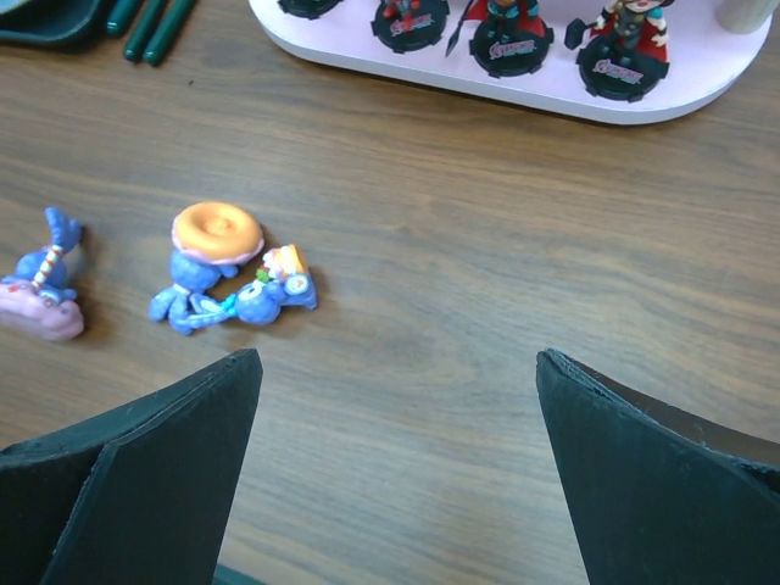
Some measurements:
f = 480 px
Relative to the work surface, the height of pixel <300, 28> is 28 millimetres.
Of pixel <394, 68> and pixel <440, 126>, pixel <440, 126> is lower.
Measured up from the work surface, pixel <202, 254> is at 43 millimetres.
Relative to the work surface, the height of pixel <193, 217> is 38 millimetres.
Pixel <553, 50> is 30 millimetres above the work surface.
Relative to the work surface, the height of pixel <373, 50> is 28 millimetres.
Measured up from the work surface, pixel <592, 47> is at 36 millimetres.
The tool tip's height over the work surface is 178 millimetres.
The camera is 326 millimetres above the work surface.
